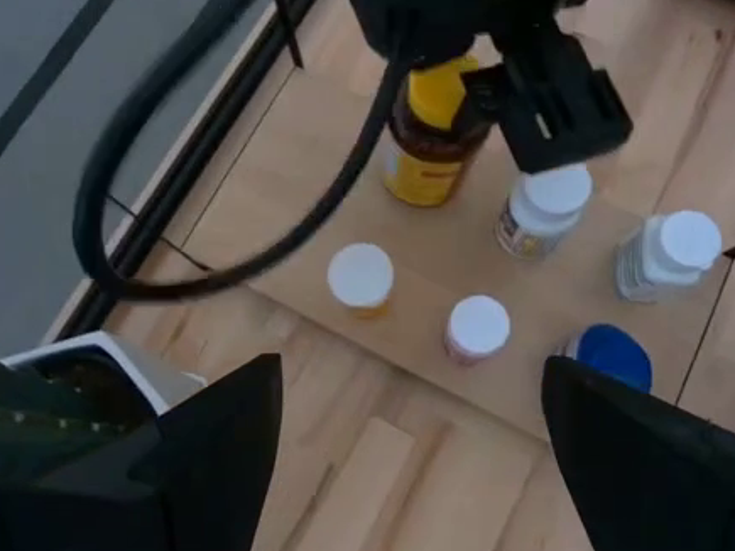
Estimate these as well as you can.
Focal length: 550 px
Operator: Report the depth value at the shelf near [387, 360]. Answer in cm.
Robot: 46.9cm.
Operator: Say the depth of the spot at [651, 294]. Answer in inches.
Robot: 15.7in.
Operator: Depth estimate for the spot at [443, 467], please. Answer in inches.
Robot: 17.5in.
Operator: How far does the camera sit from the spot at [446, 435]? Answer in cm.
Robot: 45.0cm.
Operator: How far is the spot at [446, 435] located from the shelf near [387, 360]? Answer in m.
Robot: 0.079m.
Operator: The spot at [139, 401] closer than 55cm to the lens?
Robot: Yes.
